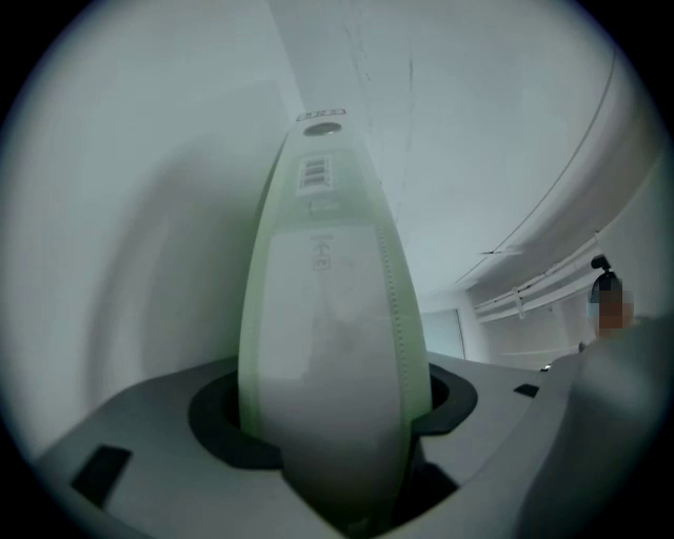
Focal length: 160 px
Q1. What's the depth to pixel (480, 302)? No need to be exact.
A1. That's 1.98 m.

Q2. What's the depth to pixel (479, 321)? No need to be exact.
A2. That's 1.86 m.

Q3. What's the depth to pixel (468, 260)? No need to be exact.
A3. That's 1.26 m.

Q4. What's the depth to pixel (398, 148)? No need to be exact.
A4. That's 0.48 m.

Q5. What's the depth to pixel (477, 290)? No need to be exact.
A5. That's 2.07 m.

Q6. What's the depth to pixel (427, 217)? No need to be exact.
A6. That's 0.80 m.

